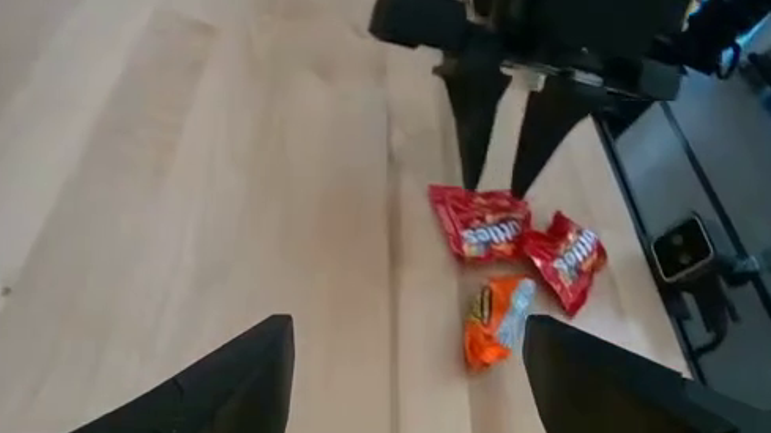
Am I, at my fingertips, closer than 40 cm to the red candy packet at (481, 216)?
yes
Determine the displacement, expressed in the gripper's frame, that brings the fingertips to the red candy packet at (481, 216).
right by 7.1 cm, down by 4.5 cm, forward by 25.4 cm
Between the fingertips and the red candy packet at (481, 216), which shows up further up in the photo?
the red candy packet at (481, 216)
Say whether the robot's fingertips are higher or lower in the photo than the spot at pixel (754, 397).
higher
